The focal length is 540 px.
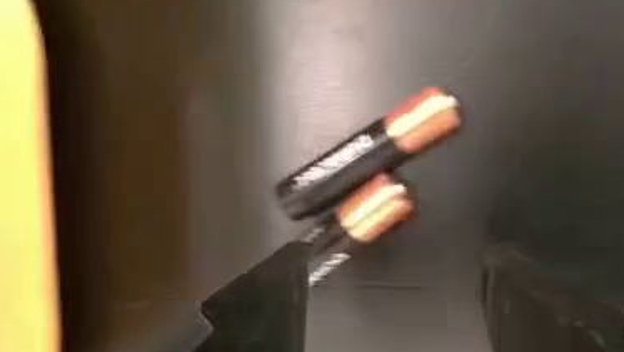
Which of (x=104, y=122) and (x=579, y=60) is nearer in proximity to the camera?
(x=579, y=60)

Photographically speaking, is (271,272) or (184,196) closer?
(271,272)

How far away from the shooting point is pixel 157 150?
14.6 cm

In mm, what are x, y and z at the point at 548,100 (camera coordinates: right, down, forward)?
(51, -16, 115)

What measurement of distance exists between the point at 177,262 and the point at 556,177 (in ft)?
0.323

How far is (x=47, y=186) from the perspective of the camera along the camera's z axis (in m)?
0.152

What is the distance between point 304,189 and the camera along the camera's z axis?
0.133m

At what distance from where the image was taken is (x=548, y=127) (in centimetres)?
11.5

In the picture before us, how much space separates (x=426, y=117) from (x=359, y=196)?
2.5cm

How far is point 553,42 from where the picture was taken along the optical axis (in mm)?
112

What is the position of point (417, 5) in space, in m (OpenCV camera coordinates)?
(0.024, -0.038, 0.120)

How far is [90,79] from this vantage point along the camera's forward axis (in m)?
0.150

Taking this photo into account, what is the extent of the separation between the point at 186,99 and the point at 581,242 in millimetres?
102

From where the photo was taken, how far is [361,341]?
5.32 inches

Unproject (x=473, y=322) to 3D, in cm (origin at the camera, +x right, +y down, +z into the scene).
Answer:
(3.9, 3.5, 12.7)

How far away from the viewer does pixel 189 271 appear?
14.7 cm

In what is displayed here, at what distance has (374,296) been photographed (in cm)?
13.3

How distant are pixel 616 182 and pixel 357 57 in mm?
64

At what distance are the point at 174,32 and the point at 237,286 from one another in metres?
0.081

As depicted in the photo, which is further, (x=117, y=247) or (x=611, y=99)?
(x=117, y=247)

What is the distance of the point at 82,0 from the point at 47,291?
0.079 m
